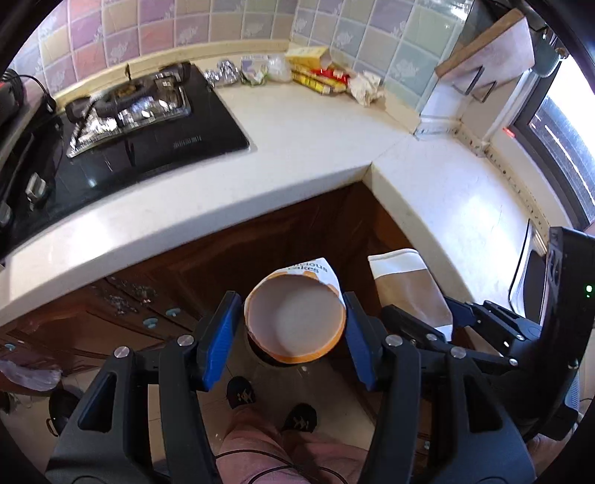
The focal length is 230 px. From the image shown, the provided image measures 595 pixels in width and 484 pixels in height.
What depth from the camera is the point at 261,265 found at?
1.639 ft

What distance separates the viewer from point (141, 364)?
6.3 centimetres

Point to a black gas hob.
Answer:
(141,123)

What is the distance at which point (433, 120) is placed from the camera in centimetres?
41.2

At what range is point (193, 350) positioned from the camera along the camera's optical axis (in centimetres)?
7.1

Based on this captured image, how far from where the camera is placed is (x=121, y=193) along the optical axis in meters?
0.222

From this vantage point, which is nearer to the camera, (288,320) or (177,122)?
(288,320)

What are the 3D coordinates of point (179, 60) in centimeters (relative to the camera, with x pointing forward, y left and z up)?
(46.3, 32.5, 50.8)

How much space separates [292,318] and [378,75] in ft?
1.839

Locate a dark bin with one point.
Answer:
(260, 357)

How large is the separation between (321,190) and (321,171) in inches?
1.17

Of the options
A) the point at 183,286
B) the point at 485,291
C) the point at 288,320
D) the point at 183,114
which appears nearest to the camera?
the point at 288,320

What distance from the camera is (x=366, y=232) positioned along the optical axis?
0.404 meters

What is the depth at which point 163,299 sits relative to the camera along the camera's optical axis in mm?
377

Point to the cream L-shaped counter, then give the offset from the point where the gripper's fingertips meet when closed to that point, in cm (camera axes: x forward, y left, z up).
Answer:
(316, 149), offset (18.5, -3.6, 16.0)

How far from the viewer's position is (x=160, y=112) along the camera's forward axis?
0.288m

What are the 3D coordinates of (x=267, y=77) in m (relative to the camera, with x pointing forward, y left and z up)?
(0.403, 0.052, 0.334)

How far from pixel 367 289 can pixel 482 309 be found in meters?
0.335

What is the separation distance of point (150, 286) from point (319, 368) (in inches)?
29.99

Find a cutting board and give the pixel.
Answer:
(487, 48)

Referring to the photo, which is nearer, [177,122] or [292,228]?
[177,122]

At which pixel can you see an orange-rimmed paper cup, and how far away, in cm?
(294,320), 9.8 cm
